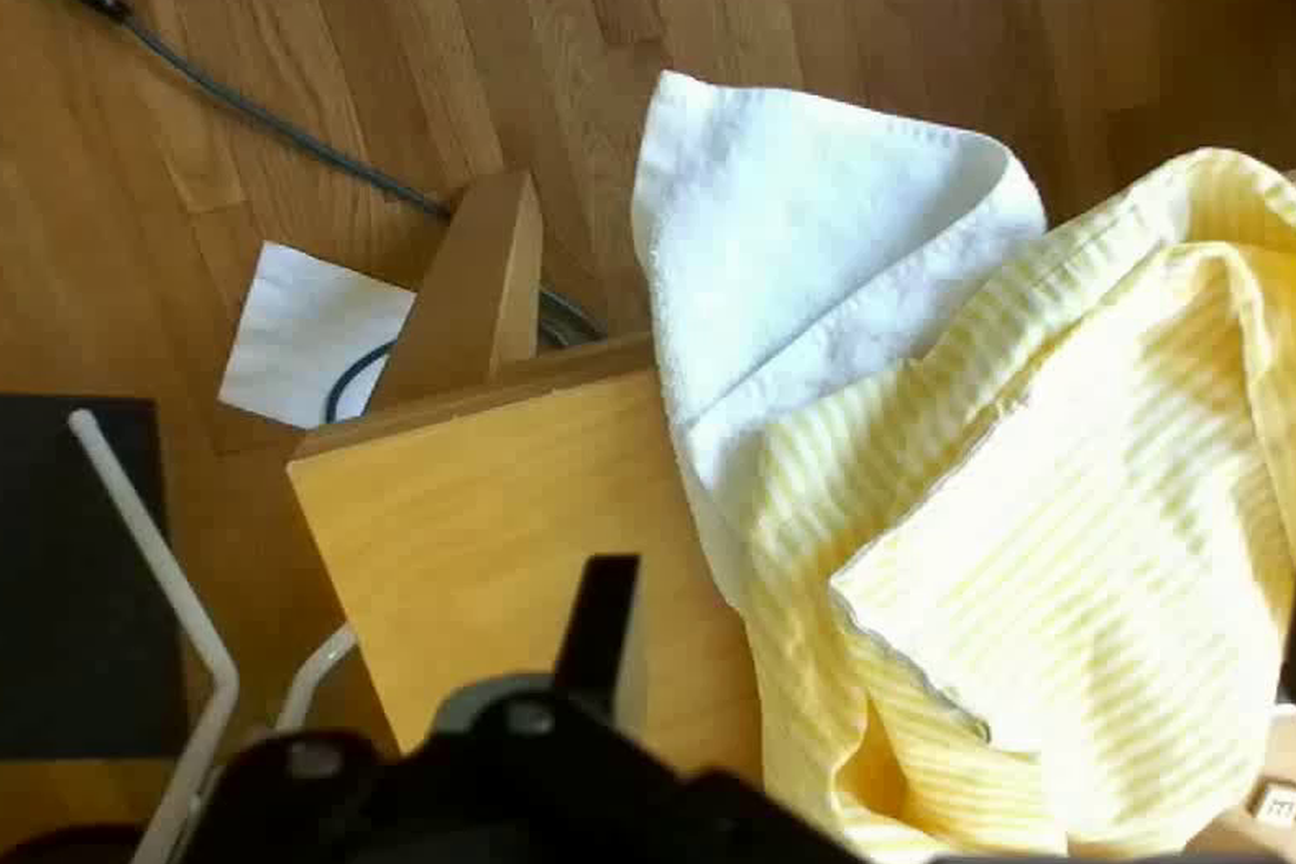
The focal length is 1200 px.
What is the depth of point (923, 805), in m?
0.399
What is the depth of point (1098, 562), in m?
0.415
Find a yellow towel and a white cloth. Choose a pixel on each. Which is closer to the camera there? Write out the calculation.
Yellow towel: pixel (1173, 418), depth ≈ 42.6 cm
White cloth: pixel (326, 311), depth ≈ 111.3 cm
Depths: 42.6 < 111.3
Closer: yellow towel
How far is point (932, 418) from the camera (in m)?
0.397
